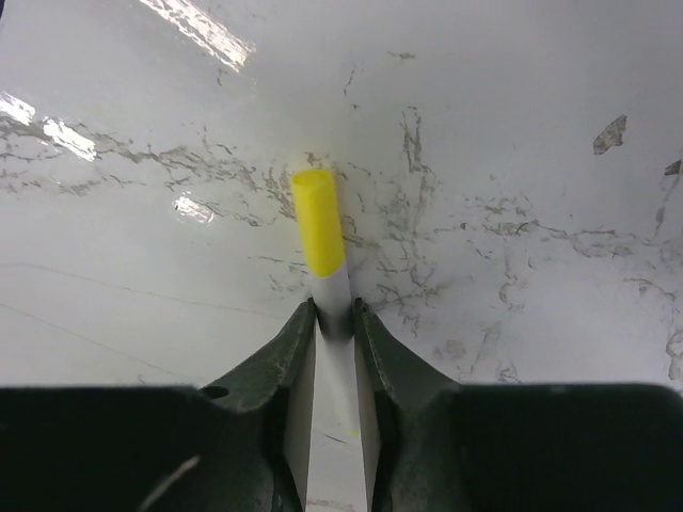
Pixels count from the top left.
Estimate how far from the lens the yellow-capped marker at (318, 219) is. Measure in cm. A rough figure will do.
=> 12 cm
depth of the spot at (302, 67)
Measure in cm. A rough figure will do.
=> 10 cm
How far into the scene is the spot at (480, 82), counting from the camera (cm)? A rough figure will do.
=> 11 cm
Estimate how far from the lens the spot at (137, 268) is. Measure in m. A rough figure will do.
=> 0.14 m
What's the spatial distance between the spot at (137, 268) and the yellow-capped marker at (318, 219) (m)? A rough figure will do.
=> 0.07 m
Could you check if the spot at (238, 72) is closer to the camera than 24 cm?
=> yes
